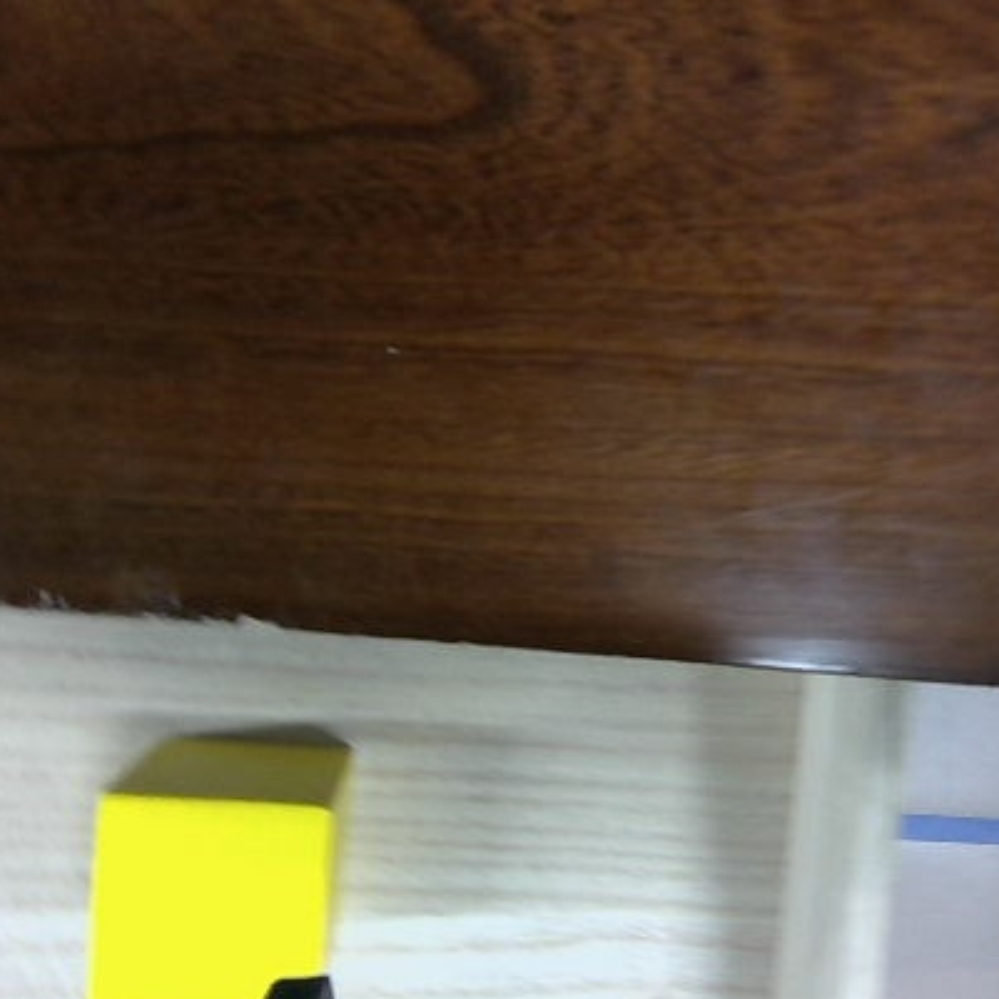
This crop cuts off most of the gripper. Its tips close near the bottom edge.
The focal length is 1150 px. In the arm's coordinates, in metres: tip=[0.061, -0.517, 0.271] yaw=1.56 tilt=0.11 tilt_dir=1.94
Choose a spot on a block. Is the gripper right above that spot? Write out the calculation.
Block: pixel (215, 873)
Where the gripper would land: (570, 746)
Offset right in the image ≈ -0.086 m
Offset up in the image ≈ -0.013 m
Image right, in the arm's axes = (cos(yaw), sin(yaw)) = (cos(1.56), sin(1.56)) = (0.011, 1.000)
Image up, in the arm's axes = (-sin(yaw), cos(yaw)) = (-1.000, 0.011)
Move = offset right * image right + offset up * image up = -0.086 * (0.011, 1.000) + (-0.013) * (-1.000, 0.011) = (0.012, -0.086) m
Target = tip + move = (0.061, -0.517) + (0.012, -0.086) = (0.073, -0.603) m
Distance to move = sqrt(0.012^2 + (-0.086)^2) = 0.087 m
Lined up (within 0.02 m)? 0.087 >= 0.02, so no
